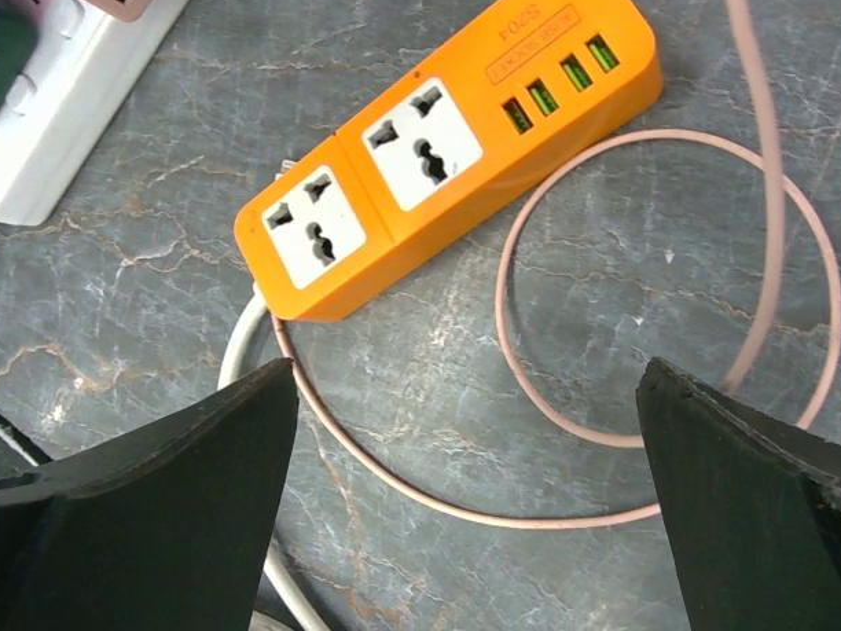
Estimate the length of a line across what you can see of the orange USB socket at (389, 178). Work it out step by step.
True size ≈ 15.6 cm
Endpoints: (253, 273), (635, 8)
Size in the image = √((635 - 253)² + (273 - 8)²) = 465 px
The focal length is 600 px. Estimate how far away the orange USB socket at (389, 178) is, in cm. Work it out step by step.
Depth = focal length · true size / size in the image = 600 · 15.6 / 465 = 20.1 cm
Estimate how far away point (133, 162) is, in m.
0.282
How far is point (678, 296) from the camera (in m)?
0.200
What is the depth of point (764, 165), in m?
0.192
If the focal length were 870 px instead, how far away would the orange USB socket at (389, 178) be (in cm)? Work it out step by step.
Depth = focal length · true size / size in the image = 870 · 15.6 / 465 = 29.2 cm
